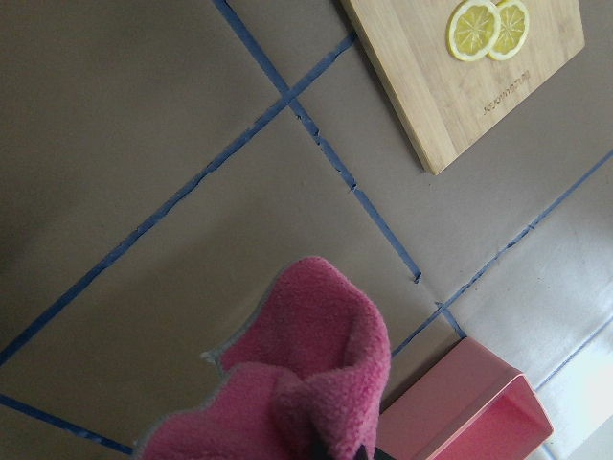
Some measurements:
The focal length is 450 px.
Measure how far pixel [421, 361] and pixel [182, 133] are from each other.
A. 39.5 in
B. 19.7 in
B.
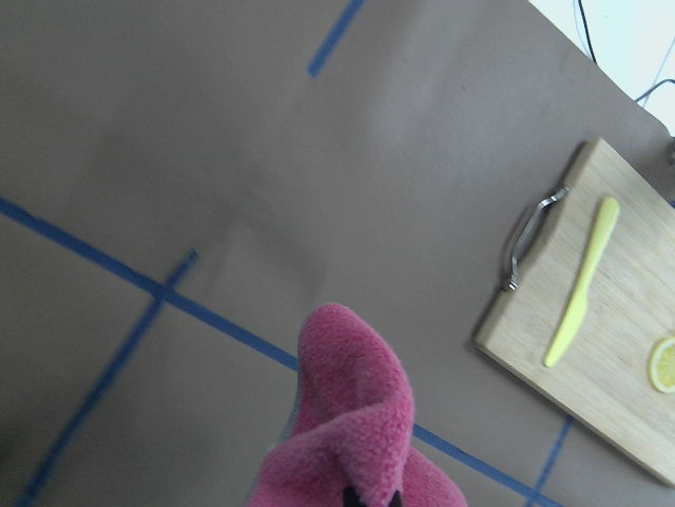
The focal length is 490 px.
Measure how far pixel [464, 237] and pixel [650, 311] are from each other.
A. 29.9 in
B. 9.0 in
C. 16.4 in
B.
